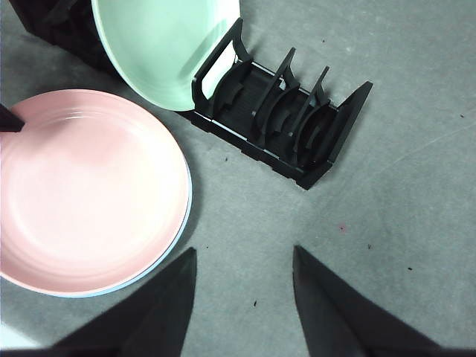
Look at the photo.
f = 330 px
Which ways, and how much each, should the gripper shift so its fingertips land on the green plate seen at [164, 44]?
3.5 inches to the left, 2.9 inches up, 11.7 inches forward
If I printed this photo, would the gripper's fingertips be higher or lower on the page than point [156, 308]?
higher
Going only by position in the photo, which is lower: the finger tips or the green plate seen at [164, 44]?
the finger tips
